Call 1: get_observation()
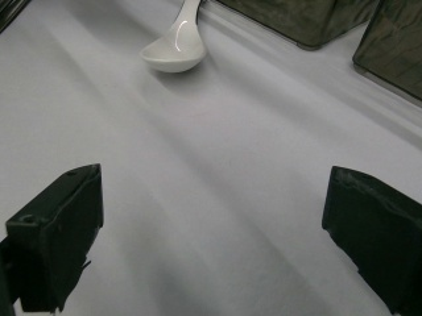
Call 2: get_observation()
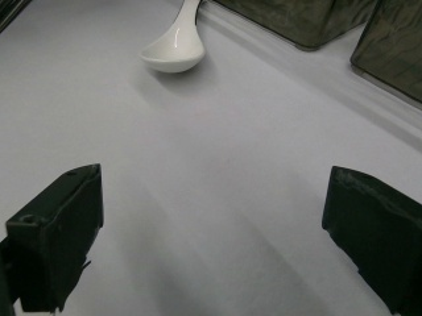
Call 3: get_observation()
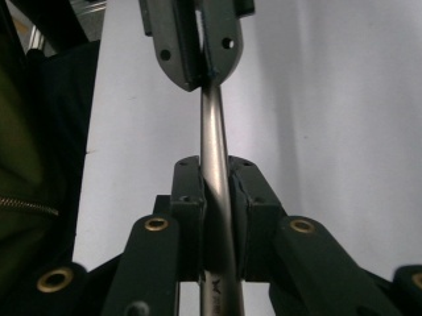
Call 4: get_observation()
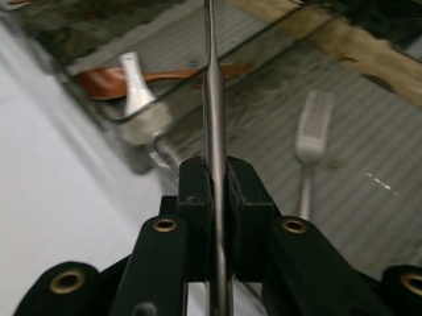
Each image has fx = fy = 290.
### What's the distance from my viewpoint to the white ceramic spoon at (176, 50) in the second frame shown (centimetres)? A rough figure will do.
Its depth is about 20 cm.

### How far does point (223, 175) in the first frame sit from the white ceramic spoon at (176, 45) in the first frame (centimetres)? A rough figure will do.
Approximately 11 cm.

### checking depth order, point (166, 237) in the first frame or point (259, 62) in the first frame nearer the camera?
The nearer one is point (166, 237) in the first frame.

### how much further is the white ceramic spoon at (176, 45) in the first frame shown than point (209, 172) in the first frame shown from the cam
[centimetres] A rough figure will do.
The gap is 5 cm.

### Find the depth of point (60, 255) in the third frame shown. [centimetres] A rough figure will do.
It's roughly 24 cm from the lens.

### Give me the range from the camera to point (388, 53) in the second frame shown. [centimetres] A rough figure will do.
Depth: 18 cm.

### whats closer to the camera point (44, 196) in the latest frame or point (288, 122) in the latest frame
Point (44, 196) in the latest frame, it seems.

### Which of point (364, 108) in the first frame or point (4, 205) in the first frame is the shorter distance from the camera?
The closer one is point (4, 205) in the first frame.

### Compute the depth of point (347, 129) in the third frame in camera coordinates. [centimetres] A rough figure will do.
Around 15 cm.

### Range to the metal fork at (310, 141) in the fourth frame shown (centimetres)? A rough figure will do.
Depth: 26 cm.

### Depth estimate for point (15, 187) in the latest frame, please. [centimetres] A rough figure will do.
Looks like 23 cm.

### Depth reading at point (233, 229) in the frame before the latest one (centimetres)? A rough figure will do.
It's about 8 cm away.

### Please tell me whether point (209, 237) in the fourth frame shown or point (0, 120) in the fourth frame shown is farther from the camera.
Point (0, 120) in the fourth frame shown lies farther out.

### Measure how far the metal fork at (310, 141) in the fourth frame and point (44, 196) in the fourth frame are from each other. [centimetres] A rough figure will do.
Just about 23 cm.

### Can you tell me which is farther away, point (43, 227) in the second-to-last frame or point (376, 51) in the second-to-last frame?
Point (43, 227) in the second-to-last frame is farther.

